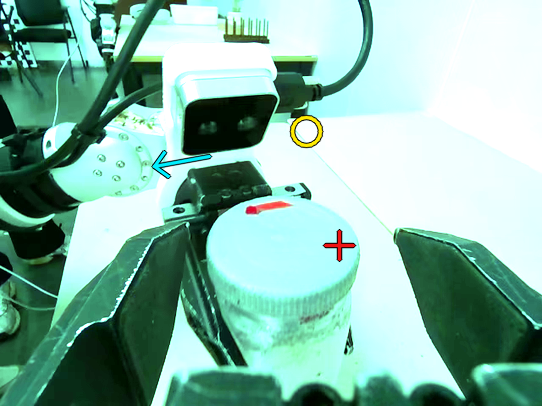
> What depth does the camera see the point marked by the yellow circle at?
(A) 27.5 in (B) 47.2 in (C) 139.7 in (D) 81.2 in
A
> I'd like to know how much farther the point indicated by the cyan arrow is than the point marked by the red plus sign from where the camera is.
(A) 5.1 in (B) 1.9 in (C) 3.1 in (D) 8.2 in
A
